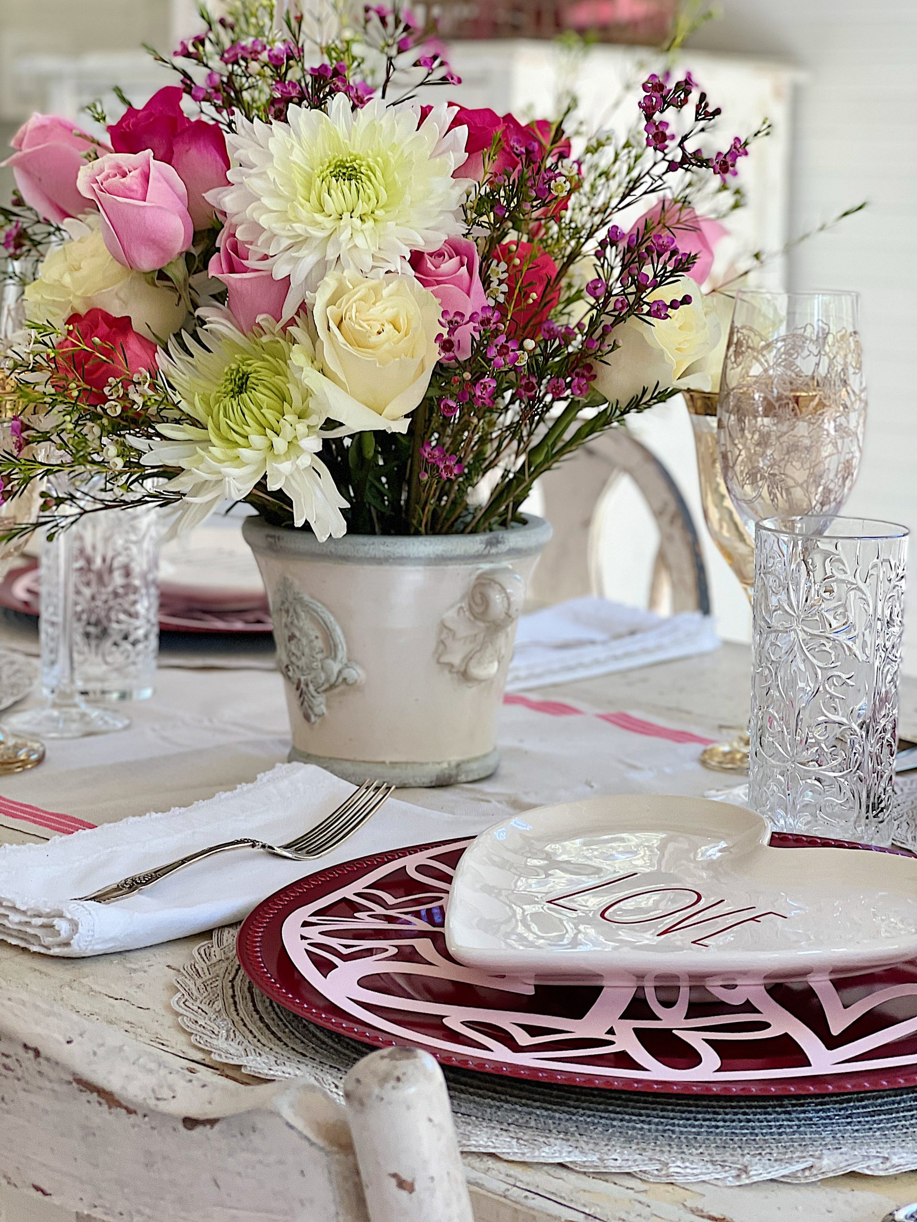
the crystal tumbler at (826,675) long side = 15 cm
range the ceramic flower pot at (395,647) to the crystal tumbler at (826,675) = 24 cm
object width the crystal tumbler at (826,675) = 7 cm
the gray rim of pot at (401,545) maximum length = 16 cm
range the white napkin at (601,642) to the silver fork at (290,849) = 54 cm
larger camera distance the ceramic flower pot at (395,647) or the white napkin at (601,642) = the white napkin
